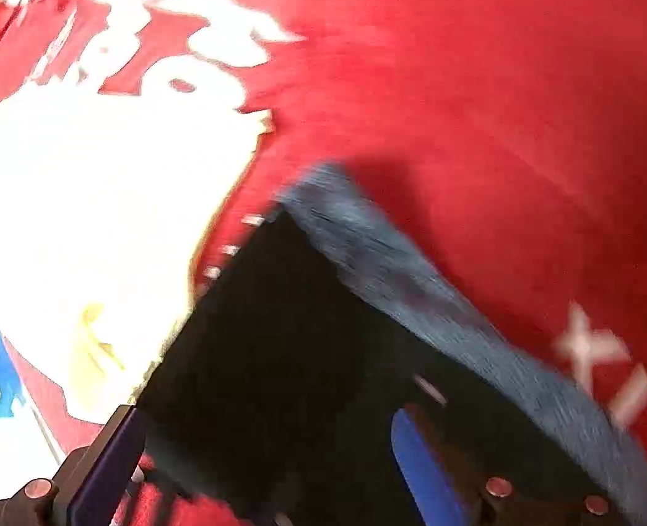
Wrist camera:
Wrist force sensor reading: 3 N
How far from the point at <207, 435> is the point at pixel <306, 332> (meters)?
0.08
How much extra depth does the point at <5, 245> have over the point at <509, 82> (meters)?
0.11
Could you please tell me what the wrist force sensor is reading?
The wrist force sensor is reading 3 N.
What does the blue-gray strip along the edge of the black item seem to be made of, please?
It seems to be made of fabric.
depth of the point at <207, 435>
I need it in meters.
0.17
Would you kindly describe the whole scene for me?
A black item with a blue-gray edge lies on a red surface with white markings, next to a very bright, pale yellowish-white item. Parts of a gripper, dark with some blue, show along the bottom of the view. The picture is somewhat blurry, and the upper left is overexposed.
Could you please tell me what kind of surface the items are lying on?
A red cloth with white markings
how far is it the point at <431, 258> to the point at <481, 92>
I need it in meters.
0.13
